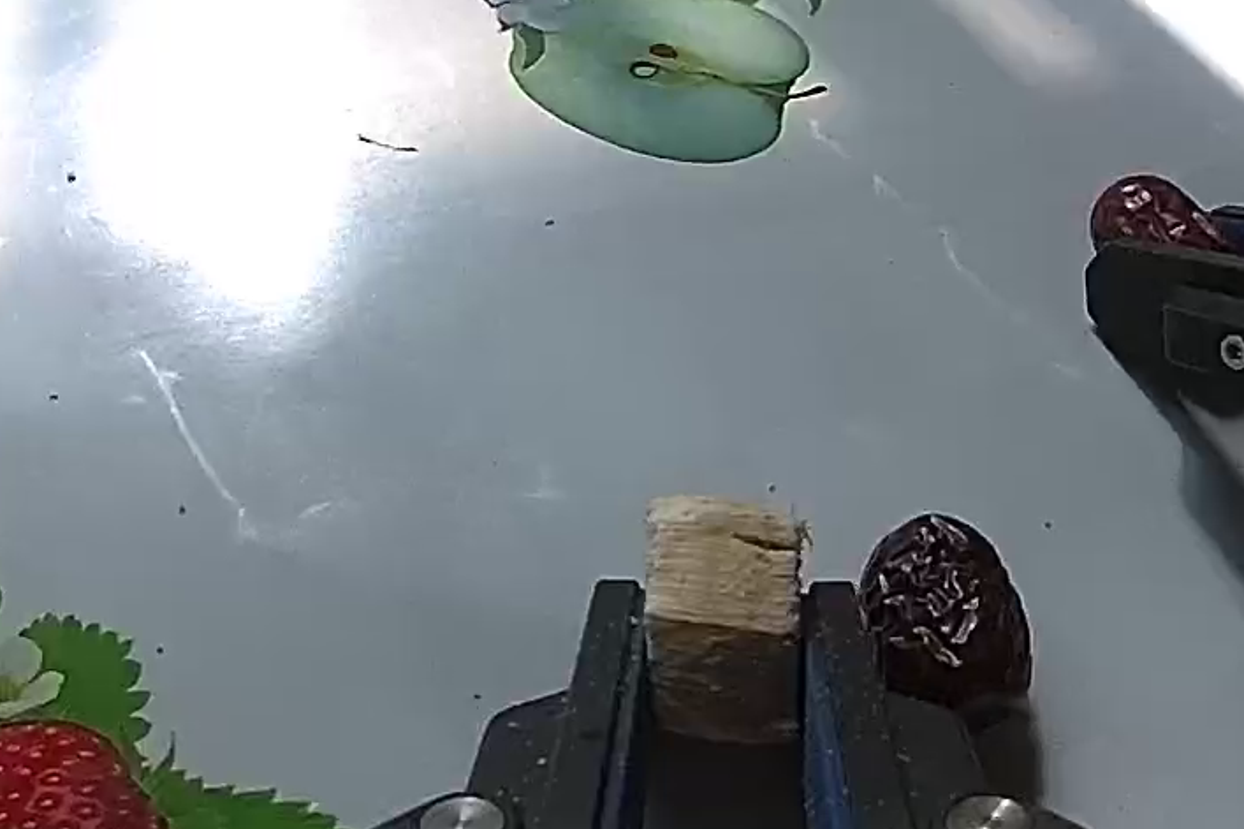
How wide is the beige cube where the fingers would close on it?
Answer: ~1.5 cm
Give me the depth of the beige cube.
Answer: ~10.9 cm
